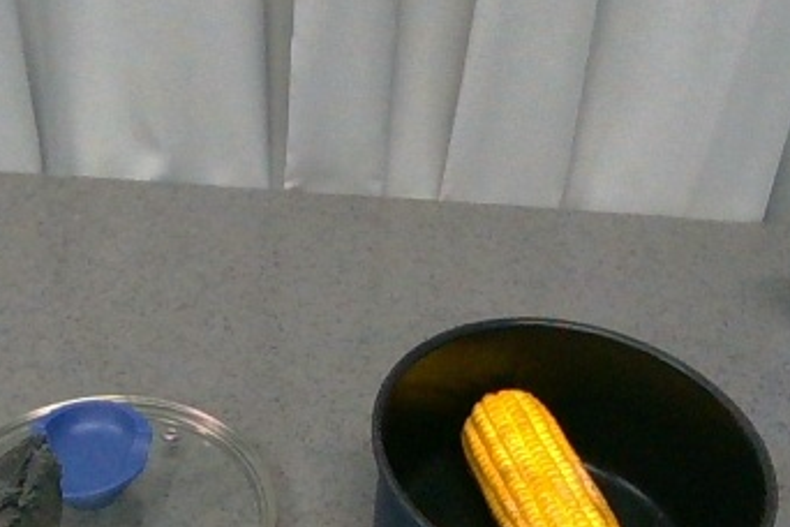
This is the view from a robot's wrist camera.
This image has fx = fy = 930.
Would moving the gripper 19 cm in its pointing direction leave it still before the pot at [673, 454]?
Yes
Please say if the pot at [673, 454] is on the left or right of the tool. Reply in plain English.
With respect to the fingers, the pot at [673, 454] is located on the right.
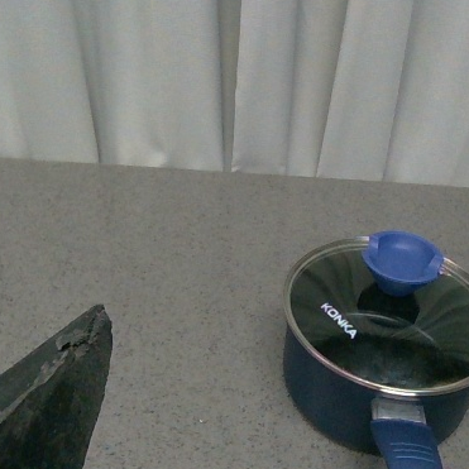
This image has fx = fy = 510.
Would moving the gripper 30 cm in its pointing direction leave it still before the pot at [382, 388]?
No
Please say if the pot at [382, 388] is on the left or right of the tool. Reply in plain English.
With respect to the fingers, the pot at [382, 388] is located on the right.
